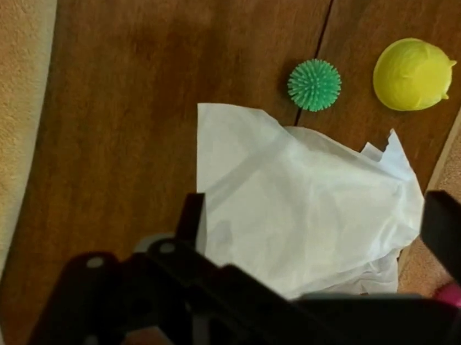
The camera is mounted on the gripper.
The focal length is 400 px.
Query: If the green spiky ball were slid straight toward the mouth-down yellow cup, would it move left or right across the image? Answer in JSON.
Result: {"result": "right"}
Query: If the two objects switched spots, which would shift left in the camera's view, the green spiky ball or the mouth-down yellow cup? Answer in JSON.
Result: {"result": "the mouth-down yellow cup"}
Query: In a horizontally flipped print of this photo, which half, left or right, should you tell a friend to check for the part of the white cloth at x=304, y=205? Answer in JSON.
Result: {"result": "left"}
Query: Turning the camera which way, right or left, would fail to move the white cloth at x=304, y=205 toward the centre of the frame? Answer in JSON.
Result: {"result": "left"}
